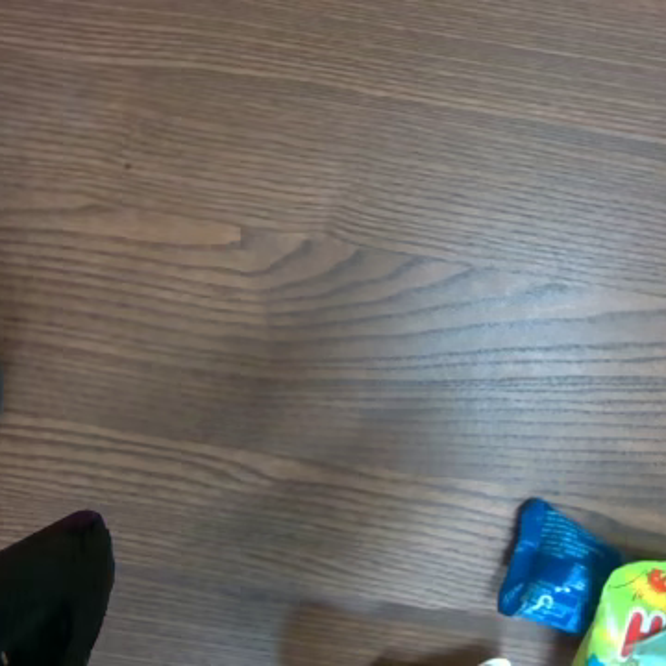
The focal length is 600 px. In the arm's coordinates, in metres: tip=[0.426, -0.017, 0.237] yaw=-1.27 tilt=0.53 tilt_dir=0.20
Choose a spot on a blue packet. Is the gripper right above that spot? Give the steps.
Blue packet: pixel (563, 563)
Going straight down, the gripper lands at: (391, 426)
Offset right in the picture ≈ 0.090 m
Offset up in the picture ≈ -0.069 m
Picture right, in the arm's axes = (cos(yaw), sin(yaw)) = (cos(-1.27), sin(-1.27)) = (0.296, -0.955)
Picture up, in the arm's axes = (-sin(yaw), cos(yaw)) = (0.955, 0.296)
Move = offset right · picture right + offset up · picture up = 0.090 · (0.296, -0.955) + (-0.069) · (0.955, 0.296) = (-0.039, -0.106) m
Goal = tip + move = (0.426, -0.017) + (-0.039, -0.106) = (0.387, -0.123) m
Distance to move = √((-0.039)² + (-0.106)²) = 0.113 m
Lined up (within 0.02 m)? 0.113 ≥ 0.02, so no
